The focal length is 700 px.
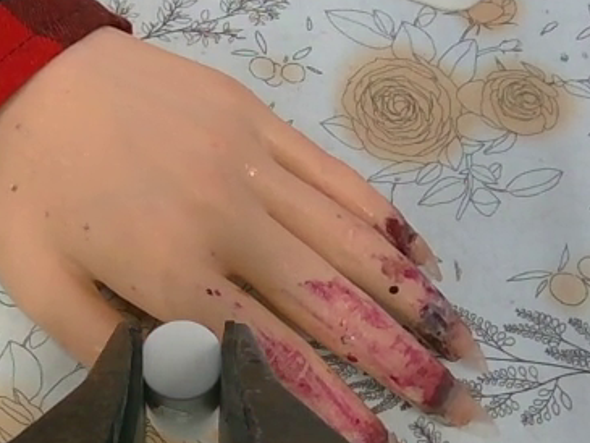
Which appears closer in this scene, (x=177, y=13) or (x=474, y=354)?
(x=474, y=354)

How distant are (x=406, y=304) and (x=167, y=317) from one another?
0.216 ft

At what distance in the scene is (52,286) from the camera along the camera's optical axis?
0.176 metres

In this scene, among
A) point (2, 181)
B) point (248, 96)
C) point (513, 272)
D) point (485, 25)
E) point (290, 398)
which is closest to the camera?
point (290, 398)

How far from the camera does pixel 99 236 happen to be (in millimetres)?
172

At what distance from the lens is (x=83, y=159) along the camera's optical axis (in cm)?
17.3

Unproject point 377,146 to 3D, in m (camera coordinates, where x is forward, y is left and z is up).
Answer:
(0.237, -0.026, 0.024)

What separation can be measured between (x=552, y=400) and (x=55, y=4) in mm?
180

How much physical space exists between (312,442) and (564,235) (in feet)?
0.563

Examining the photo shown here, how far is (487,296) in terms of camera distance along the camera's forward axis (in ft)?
0.729

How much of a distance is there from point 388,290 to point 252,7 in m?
0.118

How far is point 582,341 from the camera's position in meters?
0.221

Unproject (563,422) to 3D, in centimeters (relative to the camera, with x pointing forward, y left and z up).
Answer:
(21.0, -7.5, -5.8)

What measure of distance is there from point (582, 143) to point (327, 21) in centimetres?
9.5

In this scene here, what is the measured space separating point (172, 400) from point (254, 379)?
0.86 inches

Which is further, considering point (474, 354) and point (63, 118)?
point (474, 354)

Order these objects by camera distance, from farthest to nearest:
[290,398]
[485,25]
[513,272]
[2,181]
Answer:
1. [485,25]
2. [513,272]
3. [2,181]
4. [290,398]

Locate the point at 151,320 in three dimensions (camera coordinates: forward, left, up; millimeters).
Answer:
(185, 39, -27)

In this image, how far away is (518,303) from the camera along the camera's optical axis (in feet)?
0.731

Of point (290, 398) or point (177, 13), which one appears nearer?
point (290, 398)

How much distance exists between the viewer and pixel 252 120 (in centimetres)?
19.3

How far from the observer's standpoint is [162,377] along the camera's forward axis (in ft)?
0.406

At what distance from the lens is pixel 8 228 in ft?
0.574
